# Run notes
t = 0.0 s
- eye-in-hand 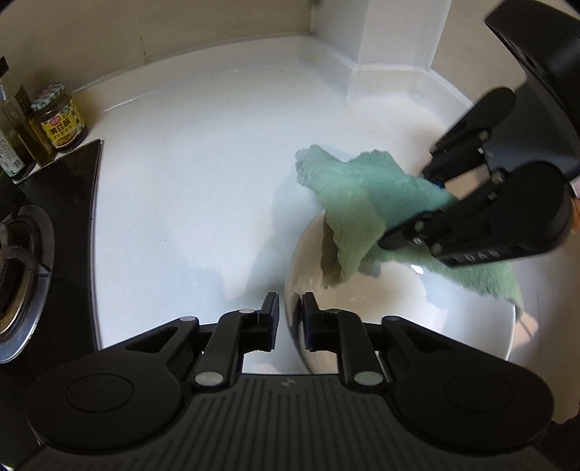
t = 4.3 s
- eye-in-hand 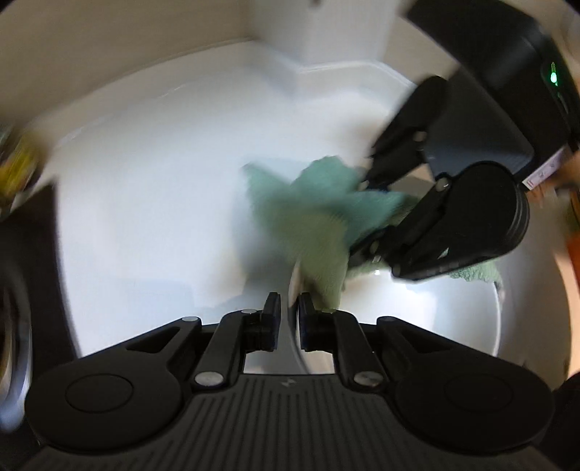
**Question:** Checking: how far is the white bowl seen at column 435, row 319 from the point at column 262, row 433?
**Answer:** 203 millimeters

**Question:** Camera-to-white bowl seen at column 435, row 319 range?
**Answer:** 197 millimeters

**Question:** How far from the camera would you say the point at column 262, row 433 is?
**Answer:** 43 millimeters

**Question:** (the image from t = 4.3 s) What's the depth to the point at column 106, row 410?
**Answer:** 41 millimeters

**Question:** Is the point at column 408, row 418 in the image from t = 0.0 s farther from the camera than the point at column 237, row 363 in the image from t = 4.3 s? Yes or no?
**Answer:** no

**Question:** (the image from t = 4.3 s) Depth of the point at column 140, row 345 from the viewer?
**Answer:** 73 millimeters

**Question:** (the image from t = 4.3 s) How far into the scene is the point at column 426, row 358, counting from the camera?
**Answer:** 62 millimeters

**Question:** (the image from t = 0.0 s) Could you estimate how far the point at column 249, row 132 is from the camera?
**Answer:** 282 millimeters

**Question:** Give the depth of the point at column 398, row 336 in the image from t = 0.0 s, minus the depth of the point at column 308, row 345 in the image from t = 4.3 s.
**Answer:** -24 millimeters

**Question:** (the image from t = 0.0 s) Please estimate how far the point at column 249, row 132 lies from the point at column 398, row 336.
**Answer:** 266 millimeters

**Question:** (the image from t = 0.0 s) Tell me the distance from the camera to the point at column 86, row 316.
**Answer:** 173 millimeters

